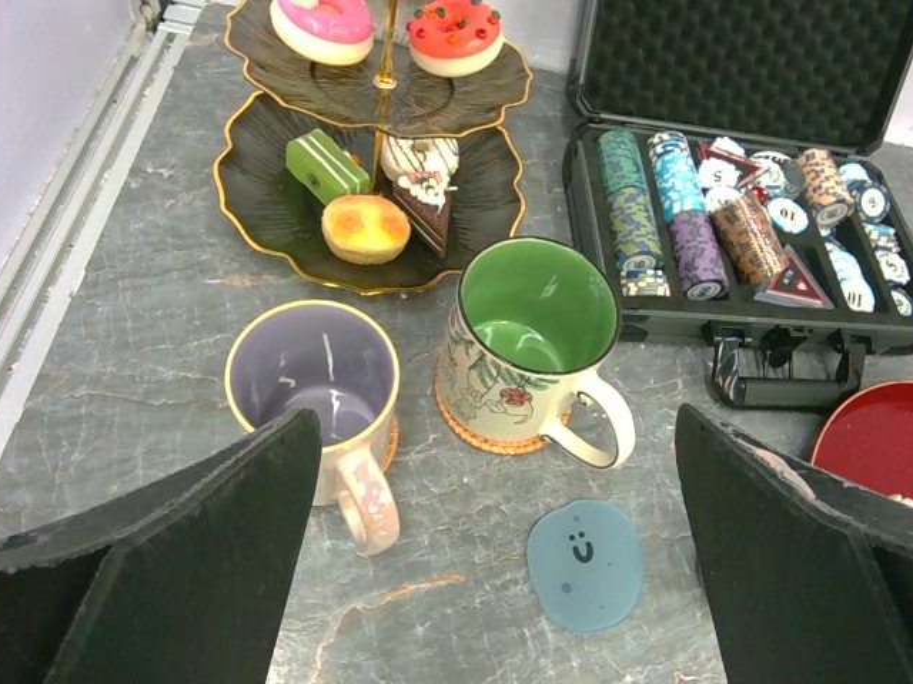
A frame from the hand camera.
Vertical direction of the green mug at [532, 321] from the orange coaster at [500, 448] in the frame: up
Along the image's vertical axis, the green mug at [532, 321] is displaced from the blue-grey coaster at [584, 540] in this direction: up.
